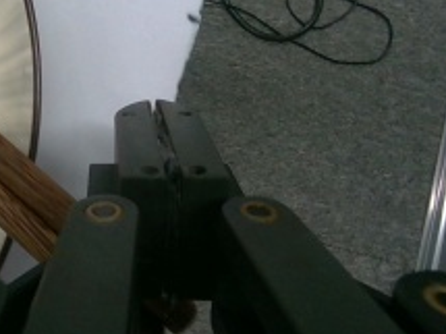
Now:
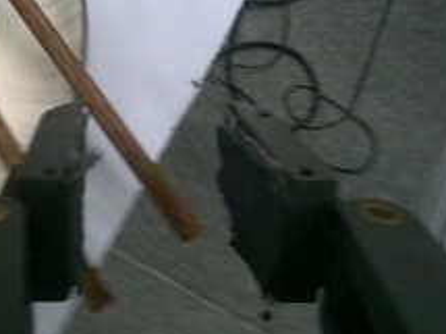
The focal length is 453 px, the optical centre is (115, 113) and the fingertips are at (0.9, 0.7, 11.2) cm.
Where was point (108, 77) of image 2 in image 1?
[87, 37]
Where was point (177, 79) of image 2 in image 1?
[173, 20]
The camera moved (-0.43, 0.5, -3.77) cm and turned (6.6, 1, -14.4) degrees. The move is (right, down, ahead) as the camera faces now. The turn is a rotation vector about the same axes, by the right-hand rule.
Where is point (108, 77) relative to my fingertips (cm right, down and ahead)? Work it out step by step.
In image 1: (87, 37)
Lens distortion: small
Corrected for the turn = (87, 37) rotated by (-6.6, -1, 14.4) degrees = (93, 84)
Shift in x = 93 − 108 = -15 px
Pixels from centre = 93 − 115 = -22 px
Depth = (focal length × move right − pixels from centre × move ahead) / shift = (453 × (-0.43) − (-22) × (-3.77)) / (-15) = (-194.79 − 82.94) / (-15) = -277.73 / (-15) = 18.5 cm
Right of the camera = (x − centre x) × depth / focal length = (108 − 115) × 18.5 / 453 = -0.3 cm
Down from the camera = (y − centre y) × depth / focal length = (77 − 113) × 18.5 / 453 = -1.5 cm
From the fingertips = (right, down, depth) − fingertips = (-0.3, -1.5, 18.5) − (0.9, 0.7, 11.2) = (-1.2, -2.2, 7.3) cm
Between the fingers? no
